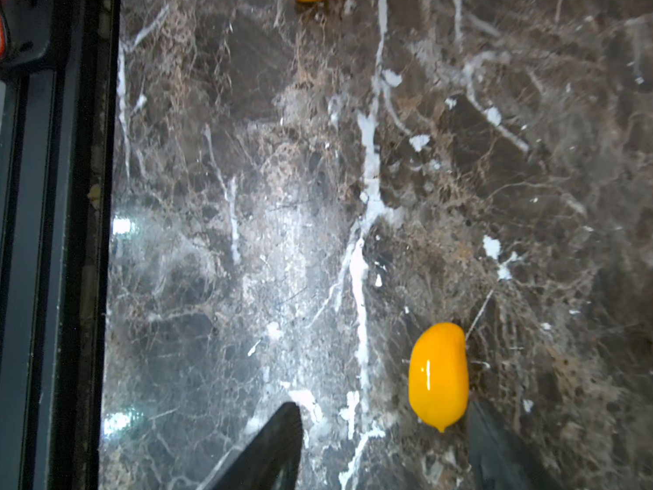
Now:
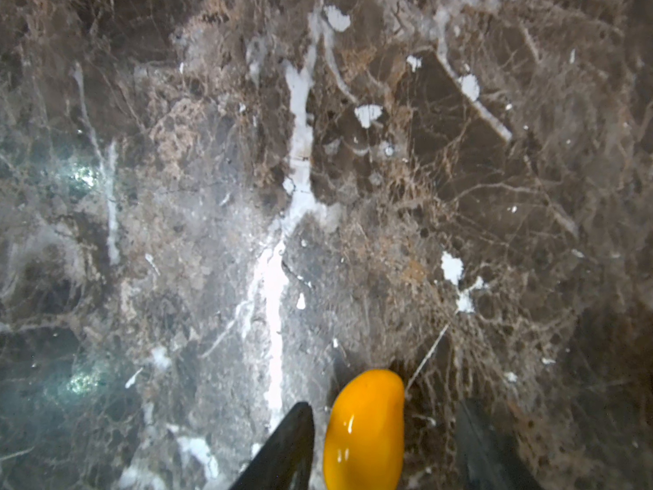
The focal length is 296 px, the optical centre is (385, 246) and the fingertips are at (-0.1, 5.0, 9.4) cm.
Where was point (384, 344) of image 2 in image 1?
[444, 308]
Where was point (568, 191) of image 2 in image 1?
[576, 184]
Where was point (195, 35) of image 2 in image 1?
[290, 98]
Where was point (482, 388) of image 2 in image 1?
[523, 336]
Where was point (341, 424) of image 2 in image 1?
[419, 370]
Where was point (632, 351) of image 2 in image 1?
[640, 299]
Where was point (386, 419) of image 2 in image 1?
[455, 354]
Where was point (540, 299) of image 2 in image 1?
[563, 265]
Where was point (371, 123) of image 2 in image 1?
[422, 148]
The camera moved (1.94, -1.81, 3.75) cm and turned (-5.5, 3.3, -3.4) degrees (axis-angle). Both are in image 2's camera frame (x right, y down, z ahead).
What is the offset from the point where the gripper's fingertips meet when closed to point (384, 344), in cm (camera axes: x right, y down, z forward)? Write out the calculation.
In image 1: (444, 308)
Lens distortion: small
With the camera's turn undone = (444, 308) rotated by (5.5, -3.3, 3.4) degrees = (423, 281)
Disparity in y = 281 - 344 = -63 px
Pixels from centre = 281 - 246 = 35 px
Depth = (focal length * move down - pixels from centre * move ahead) / disparity = (296 * (-1.81) - 35 * 3.75) / (-63) = (-535.76 - 131.25) / (-63) = -667.01 / (-63) = 10.6 cm
Right of the camera: about 0.0 cm
Down from the camera: about 3.3 cm
From the fingertips = (right, down, depth) - fingertips = (0.0, 3.3, 10.6) - (-0.1, 5.0, 9.4) = (0.1, -1.7, 1.2) cm
Is that point where the fingertips would close? no
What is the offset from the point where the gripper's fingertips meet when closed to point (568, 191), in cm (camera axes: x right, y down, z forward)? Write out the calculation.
In image 1: (576, 184)
Lens distortion: small
With the camera's turn undone = (576, 184) rotated by (5.5, -3.3, 3.4) degrees = (561, 167)
Disparity in y = 167 - 191 = -24 px
Pixels from centre = 167 - 246 = -79 px
Depth = (focal length * move down - pixels from centre * move ahead) / disparity = (296 * (-1.81) - (-79) * 3.75) / (-24) = (-535.76 - (-296.25)) / (-24) = -239.51 / (-24) = 10.0 cm
Right of the camera: about 6.2 cm
Down from the camera: about -1.7 cm
From the fingertips = (right, down, depth) - fingertips = (6.2, -1.7, 10.0) - (-0.1, 5.0, 9.4) = (6.3, -6.7, 0.6) cm
Is that point where the fingertips would close? no
